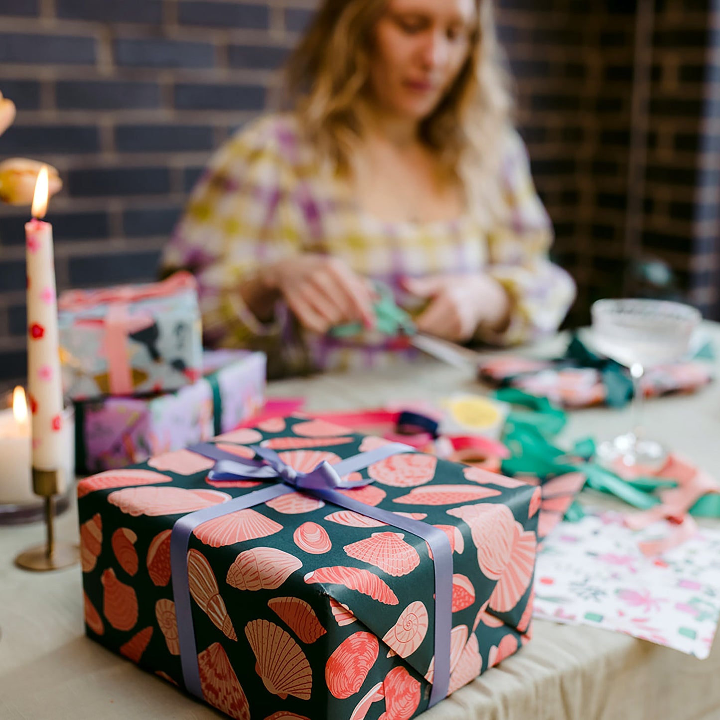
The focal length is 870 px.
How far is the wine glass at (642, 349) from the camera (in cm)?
102.1
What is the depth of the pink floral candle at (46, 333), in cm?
70.7
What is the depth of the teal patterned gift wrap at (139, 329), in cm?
92.3
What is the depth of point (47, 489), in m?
0.781
